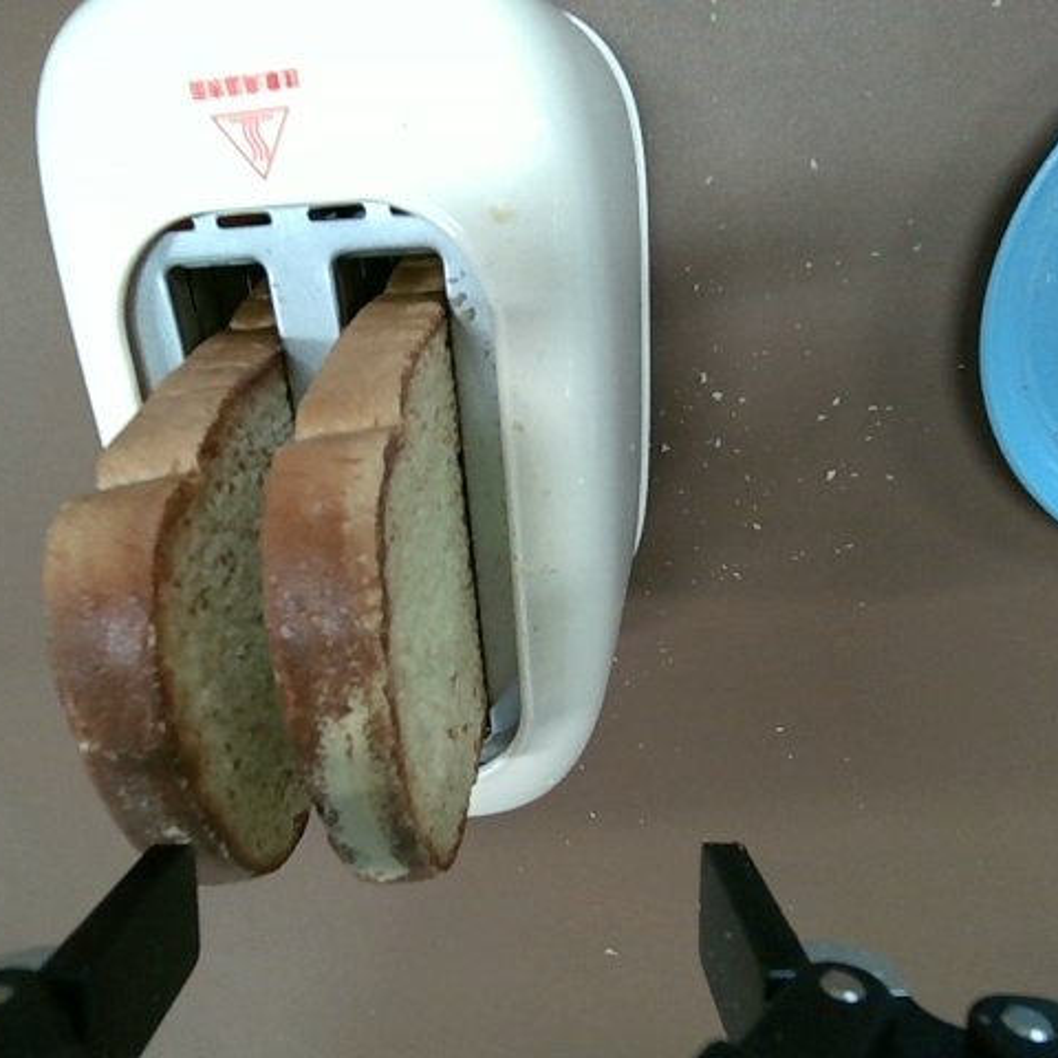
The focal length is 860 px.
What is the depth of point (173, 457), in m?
0.160
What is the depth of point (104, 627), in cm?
14.3
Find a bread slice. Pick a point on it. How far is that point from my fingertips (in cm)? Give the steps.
Where the fingertips would meet: at (452, 861), depth ≈ 16.4 cm
Bread slice: at (369, 596), depth ≈ 13.1 cm
Forward = object depth - fingertip depth = 13.1 - 16.4 = -3.3 cm
Right of the fingertips ≈ -1.0 cm
Down from the fingertips ≈ -5.3 cm
Distance = √(forward² + right² + down²) = √((-3.3)² + (-1.0)² + (-5.3)²) = 6.3 cm
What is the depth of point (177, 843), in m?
0.162
